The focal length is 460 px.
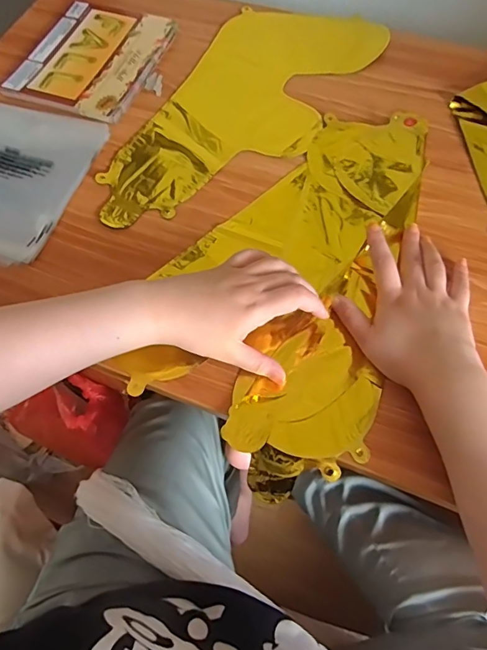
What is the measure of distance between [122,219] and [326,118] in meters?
0.265

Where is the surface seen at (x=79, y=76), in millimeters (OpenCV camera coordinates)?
(-207, -312, 575)

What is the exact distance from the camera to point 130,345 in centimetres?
37.4

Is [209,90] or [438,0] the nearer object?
[209,90]

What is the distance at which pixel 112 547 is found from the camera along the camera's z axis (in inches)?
20.85

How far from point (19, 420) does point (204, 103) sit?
58.4cm

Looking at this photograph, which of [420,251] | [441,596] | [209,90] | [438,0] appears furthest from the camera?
[438,0]

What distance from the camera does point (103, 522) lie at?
1.793 ft

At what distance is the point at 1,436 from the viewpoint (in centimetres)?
109.7

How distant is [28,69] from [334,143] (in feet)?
1.314

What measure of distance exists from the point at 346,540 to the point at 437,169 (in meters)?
0.454

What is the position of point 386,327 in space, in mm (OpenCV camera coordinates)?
(124, 2, 395)

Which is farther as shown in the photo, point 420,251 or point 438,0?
point 438,0

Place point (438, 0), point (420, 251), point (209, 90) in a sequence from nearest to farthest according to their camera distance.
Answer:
point (420, 251), point (209, 90), point (438, 0)

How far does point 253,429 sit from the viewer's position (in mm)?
392

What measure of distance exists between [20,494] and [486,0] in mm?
1019

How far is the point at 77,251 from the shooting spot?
0.481 m

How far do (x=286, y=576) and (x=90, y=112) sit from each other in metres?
0.920

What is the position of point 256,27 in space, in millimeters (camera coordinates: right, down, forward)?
(18, -398, 613)

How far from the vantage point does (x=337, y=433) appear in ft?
1.284

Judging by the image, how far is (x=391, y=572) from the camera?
0.532 meters

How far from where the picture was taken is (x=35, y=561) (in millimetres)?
616
